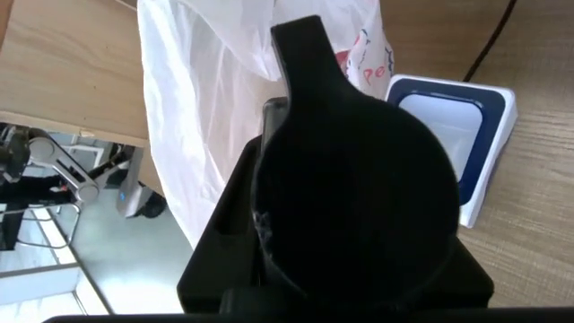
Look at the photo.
Input: Give the depth of the scanner at (466, 135) relative to the camera. Report lengths in cm. Answer in a sentence.
Output: The scanner at (466, 135) has a depth from the camera of 22.3 cm.
Input: Does the point at (19, 232) lie farther from the camera than the point at (209, 207)?
Output: yes
Input: Tell me the distance from the viewpoint to the point at (463, 155). Report lengths in cm. Answer in a sentence.
Output: The distance between the camera and the point at (463, 155) comes out to 22.3 cm.
Input: Estimate the camera's range to the point at (108, 262). Report lengths in cm. Answer in a sentence.
Output: The point at (108, 262) sits 232.7 cm from the camera.
